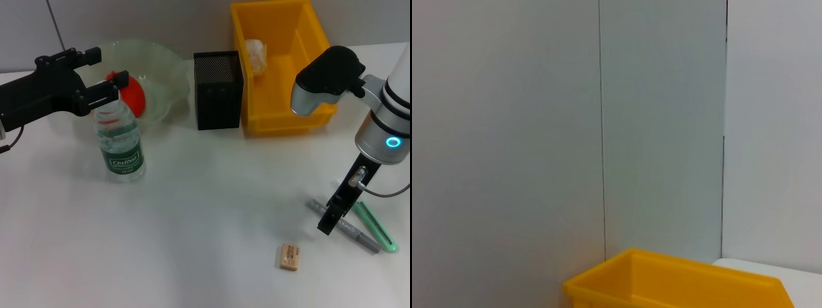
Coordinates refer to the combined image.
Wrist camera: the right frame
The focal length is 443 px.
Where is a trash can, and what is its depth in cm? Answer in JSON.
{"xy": [683, 293], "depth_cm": 53.1}
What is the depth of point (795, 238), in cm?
80.8
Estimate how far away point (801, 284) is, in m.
0.75
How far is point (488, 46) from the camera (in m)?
0.38
